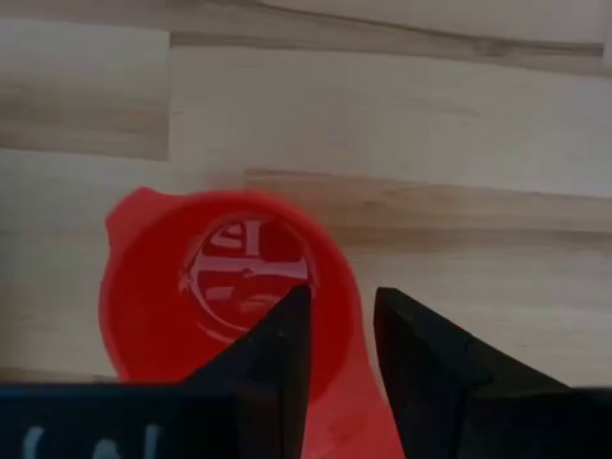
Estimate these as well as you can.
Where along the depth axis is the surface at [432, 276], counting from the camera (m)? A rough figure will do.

Around 0.17 meters.

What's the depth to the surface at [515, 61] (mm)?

Around 148 millimeters.

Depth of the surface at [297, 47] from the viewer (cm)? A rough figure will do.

Around 15 centimeters.

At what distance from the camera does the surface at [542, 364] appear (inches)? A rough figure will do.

Around 7 inches.

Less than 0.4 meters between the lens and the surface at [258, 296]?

Yes.

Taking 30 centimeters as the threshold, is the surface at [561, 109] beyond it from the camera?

No.

